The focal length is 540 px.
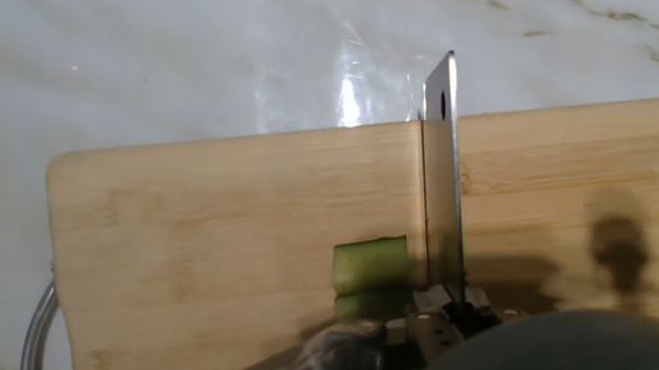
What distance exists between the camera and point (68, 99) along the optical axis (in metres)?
0.291

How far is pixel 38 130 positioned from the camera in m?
0.292

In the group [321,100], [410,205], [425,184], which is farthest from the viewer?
[321,100]

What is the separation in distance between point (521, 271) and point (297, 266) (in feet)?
0.356

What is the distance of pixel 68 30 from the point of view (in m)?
0.292

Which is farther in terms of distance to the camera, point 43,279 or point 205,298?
point 43,279

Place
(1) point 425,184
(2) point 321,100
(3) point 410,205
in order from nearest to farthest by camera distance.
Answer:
(1) point 425,184
(3) point 410,205
(2) point 321,100

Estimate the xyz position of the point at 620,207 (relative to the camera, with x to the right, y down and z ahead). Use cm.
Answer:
(14.0, 1.1, 25.6)

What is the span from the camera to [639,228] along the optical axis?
0.837 ft

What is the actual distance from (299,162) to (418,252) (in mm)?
72

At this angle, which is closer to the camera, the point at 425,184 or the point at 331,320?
the point at 425,184

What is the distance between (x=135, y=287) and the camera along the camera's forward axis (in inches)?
10.60

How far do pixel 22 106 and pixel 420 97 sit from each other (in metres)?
0.209

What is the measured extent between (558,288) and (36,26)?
0.298 m

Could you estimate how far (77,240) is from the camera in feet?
0.889

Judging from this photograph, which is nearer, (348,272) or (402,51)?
(348,272)

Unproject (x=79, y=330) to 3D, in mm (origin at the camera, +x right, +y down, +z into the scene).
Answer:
(-122, 71, 271)

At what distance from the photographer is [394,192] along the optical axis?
26.2 centimetres

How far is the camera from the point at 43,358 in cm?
28.7

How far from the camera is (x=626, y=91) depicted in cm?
27.4

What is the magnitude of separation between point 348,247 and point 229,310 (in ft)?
0.216

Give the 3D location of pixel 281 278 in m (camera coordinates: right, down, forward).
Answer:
(-0.024, 0.046, 0.265)

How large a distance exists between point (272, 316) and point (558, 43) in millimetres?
201
